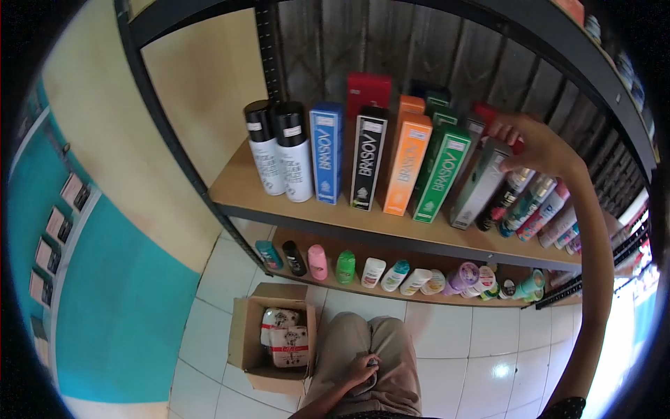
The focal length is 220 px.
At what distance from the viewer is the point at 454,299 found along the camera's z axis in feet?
2.168

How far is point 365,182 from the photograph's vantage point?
321 mm

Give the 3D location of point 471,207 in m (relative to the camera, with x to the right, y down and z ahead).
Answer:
(0.220, -0.016, 0.302)

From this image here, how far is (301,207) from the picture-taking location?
39.1 centimetres

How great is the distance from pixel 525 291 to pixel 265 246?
99.1 centimetres

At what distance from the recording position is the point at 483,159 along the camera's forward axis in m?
0.249

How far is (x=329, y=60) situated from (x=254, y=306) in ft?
2.813

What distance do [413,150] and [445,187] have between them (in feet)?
0.255

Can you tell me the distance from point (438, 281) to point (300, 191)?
0.544 m

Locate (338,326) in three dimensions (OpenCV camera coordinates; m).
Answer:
(0.007, 0.333, 0.597)

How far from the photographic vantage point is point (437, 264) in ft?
2.134

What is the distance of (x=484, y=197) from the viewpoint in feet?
0.903

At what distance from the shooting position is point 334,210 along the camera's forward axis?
1.283 ft

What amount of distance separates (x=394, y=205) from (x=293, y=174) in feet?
0.562

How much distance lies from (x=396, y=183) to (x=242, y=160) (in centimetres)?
34.0

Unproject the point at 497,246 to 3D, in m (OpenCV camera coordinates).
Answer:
(0.310, 0.056, 0.326)

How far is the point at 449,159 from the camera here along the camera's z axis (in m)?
0.248

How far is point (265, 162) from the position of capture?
322 millimetres
